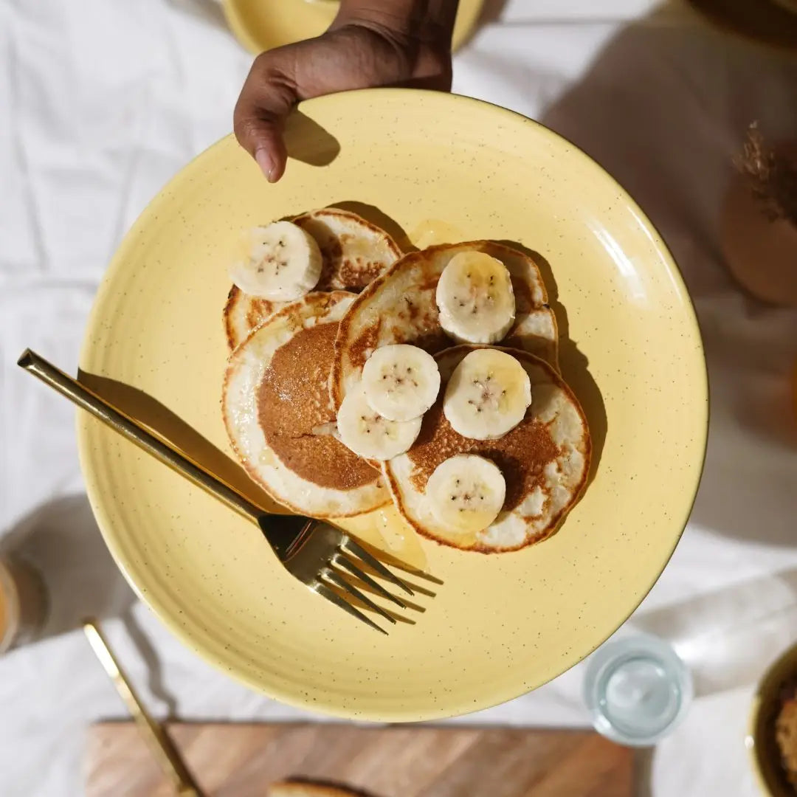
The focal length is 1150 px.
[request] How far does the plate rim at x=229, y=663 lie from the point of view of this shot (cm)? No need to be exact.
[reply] ~52 cm
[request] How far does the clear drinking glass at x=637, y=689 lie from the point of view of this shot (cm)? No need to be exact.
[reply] ~60 cm
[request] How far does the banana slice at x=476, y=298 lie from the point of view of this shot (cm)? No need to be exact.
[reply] ~50 cm
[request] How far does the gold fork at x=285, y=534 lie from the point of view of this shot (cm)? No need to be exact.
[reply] ~52 cm
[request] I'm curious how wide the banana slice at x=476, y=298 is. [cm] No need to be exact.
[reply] ~3 cm
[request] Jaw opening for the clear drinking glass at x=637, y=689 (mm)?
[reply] ~58 mm
